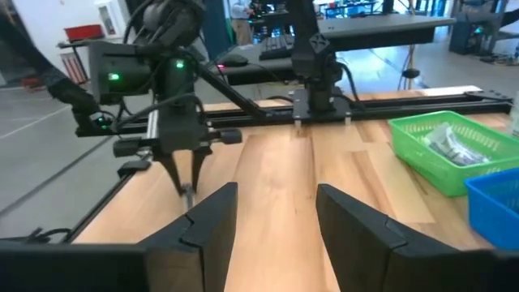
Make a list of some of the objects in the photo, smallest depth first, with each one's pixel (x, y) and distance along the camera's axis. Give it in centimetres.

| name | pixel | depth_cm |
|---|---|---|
| blue plastic basket | [493, 199] | 25.4 |
| green plastic basket | [469, 171] | 31.0 |
| clear plastic bag | [513, 126] | 36.7 |
| clear plastic bag | [443, 140] | 36.9 |
| black desk | [391, 30] | 84.9 |
| black computer mouse | [229, 60] | 93.5 |

